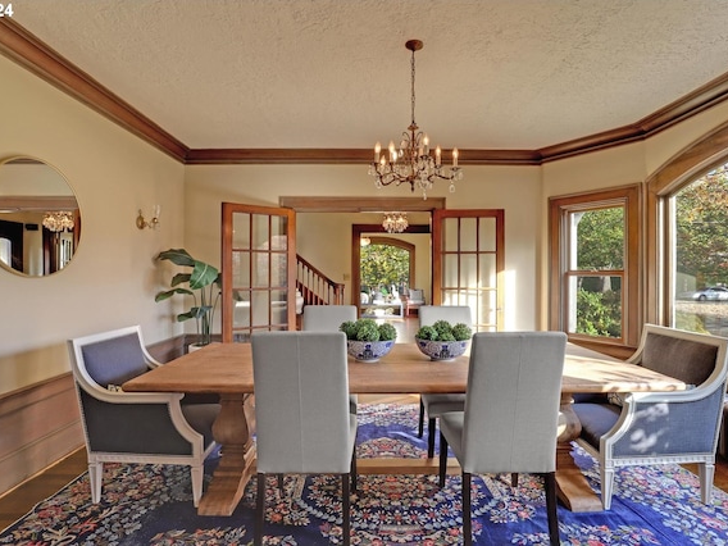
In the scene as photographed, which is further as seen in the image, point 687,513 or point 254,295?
point 254,295

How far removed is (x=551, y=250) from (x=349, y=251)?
5.79 metres

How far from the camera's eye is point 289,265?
4526 millimetres

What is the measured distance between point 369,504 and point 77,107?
10.9 feet

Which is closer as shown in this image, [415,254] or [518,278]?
[518,278]

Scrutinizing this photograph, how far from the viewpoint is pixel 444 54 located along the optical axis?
2.54m

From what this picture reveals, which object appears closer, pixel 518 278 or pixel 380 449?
pixel 380 449

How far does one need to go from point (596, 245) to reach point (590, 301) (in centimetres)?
61

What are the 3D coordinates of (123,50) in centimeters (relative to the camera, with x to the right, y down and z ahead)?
(-151, -140, 254)

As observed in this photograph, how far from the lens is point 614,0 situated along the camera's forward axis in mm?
2071

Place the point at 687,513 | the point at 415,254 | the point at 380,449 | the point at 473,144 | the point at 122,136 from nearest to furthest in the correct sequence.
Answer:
the point at 687,513 < the point at 380,449 < the point at 122,136 < the point at 473,144 < the point at 415,254

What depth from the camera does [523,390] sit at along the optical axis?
1.80 meters

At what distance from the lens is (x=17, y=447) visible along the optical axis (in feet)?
7.96

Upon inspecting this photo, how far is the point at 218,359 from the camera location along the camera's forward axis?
2.50m

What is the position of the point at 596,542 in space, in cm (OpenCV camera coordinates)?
(112, 130, 194)

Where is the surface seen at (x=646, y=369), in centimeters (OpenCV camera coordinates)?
(167, 57, 237)

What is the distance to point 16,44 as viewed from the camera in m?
2.34

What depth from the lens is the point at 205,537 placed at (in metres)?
1.99

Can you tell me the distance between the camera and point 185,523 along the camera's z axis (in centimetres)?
209

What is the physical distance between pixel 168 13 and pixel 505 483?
3319 mm

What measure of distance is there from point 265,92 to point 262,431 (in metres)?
2.47

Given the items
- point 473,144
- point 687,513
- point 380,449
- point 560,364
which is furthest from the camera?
point 473,144

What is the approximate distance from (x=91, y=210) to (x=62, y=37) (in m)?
1.17
